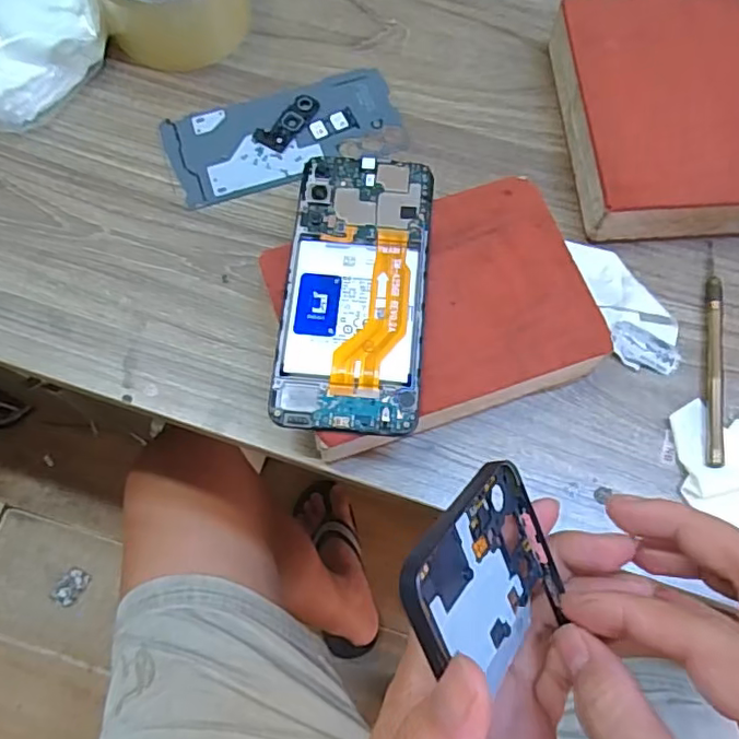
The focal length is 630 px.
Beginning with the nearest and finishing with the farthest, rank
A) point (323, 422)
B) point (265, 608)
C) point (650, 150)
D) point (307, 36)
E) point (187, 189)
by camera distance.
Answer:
point (323, 422)
point (650, 150)
point (187, 189)
point (307, 36)
point (265, 608)

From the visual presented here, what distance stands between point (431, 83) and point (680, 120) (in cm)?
16.0

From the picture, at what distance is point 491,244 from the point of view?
1.114 feet

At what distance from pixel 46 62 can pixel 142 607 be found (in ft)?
1.31

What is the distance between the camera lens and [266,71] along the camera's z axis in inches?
16.77

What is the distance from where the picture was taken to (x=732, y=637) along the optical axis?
0.20 meters

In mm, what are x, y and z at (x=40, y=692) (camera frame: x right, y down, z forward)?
(-505, 497, 963)

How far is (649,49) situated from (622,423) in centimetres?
23.1

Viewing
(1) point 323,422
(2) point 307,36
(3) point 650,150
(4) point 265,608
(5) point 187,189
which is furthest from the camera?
(4) point 265,608

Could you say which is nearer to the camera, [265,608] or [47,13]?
[47,13]

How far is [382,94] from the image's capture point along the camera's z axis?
16.61 inches

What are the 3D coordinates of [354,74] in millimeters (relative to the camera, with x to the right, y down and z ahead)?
(-10, -201, 428)

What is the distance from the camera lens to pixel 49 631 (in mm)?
987

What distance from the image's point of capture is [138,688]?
0.47 meters

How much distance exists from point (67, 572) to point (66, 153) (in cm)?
82.3

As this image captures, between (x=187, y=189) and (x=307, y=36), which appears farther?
(x=307, y=36)

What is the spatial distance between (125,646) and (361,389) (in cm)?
33.8

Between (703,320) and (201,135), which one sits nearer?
(703,320)

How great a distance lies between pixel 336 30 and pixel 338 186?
0.556 feet

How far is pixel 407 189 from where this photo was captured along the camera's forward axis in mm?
345

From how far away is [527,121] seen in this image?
41.6 centimetres

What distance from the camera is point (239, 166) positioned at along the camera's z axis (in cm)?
40.3

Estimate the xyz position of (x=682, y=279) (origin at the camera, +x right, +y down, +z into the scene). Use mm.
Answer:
(188, -54, 377)
